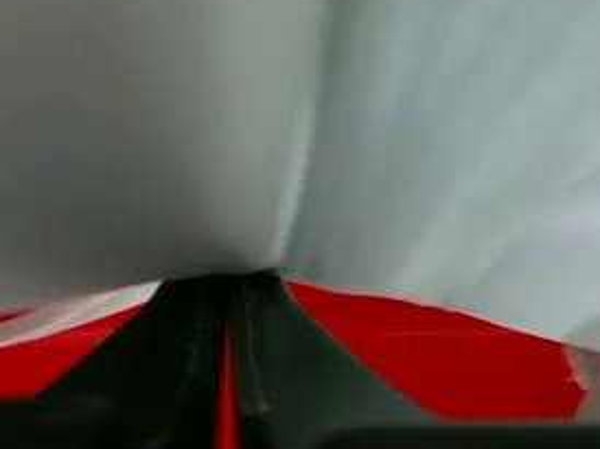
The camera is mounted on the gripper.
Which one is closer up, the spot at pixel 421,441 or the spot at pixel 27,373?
the spot at pixel 421,441

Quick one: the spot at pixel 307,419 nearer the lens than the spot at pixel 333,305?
yes

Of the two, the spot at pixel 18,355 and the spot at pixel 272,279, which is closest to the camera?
the spot at pixel 272,279

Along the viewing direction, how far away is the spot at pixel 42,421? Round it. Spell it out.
three centimetres

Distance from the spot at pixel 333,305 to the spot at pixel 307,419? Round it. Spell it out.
twelve centimetres

